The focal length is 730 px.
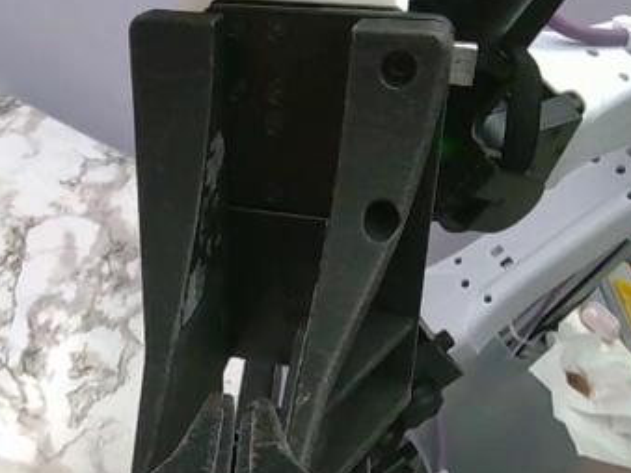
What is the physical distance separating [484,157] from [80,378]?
335mm

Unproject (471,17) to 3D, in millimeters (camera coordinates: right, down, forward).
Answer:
(48, -68, 240)

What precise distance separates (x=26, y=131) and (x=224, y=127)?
1.813 feet

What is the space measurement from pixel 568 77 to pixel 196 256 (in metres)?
0.24

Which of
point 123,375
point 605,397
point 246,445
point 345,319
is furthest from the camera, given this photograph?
point 605,397

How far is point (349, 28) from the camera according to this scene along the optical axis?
0.17 m

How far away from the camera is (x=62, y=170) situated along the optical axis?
2.156 ft

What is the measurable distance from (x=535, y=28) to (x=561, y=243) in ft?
0.76

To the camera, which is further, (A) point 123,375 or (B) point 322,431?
(A) point 123,375

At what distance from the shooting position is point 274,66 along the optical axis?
179 millimetres

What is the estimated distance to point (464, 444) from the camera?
676 millimetres

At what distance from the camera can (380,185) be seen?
16.3 centimetres

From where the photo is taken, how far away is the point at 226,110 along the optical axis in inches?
7.11

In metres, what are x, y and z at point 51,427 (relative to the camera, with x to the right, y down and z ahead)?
(-0.172, 0.123, 0.454)

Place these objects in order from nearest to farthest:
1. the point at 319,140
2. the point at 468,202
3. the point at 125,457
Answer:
the point at 319,140 → the point at 468,202 → the point at 125,457

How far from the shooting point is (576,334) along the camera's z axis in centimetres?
91.9

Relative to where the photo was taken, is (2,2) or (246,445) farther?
(2,2)

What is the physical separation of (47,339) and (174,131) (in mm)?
383

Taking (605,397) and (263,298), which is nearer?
(263,298)

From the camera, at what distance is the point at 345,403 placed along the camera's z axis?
0.19 meters

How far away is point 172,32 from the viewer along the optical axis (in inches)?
6.69

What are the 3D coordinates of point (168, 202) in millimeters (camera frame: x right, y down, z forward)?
(-34, -8, 170)

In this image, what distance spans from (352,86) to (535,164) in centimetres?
17.6
